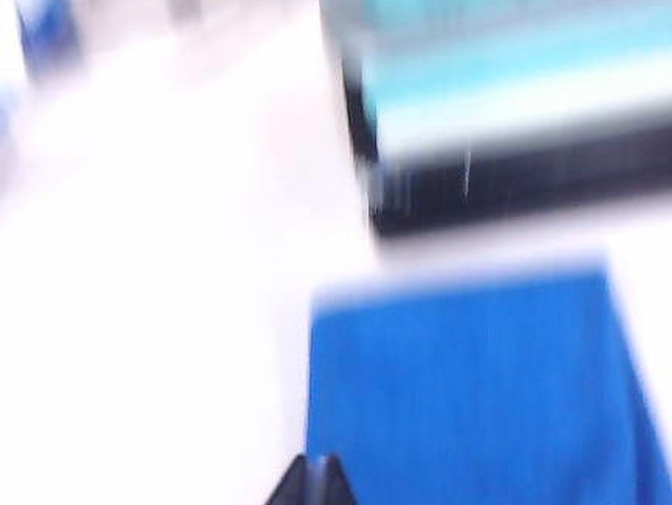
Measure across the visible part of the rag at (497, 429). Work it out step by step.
Real size: about 16.6 cm
Edge pixels: (307, 450), (648, 414)
Apparent size = sqrt((648 - 307)^2 + (450 - 414)^2) = 343 px
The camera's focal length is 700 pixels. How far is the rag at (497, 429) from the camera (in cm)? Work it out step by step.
Depth = focal length * real size / apparent size = 700 * 16.6 / 343 = 33.9 cm
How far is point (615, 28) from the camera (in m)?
0.311
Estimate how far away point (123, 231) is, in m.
0.449
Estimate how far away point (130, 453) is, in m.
0.391
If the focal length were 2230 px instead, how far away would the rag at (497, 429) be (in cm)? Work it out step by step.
Depth = focal length * real size / apparent size = 2230 * 16.6 / 343 = 107.9 cm
